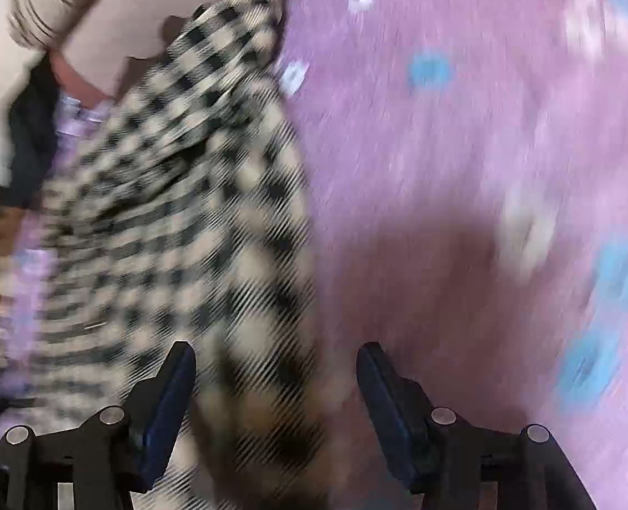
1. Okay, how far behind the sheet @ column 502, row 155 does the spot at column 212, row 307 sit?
59 millimeters.
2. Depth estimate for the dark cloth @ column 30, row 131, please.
550 millimeters.
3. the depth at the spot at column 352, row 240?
145 millimeters.
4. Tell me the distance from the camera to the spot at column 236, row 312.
165 millimeters.
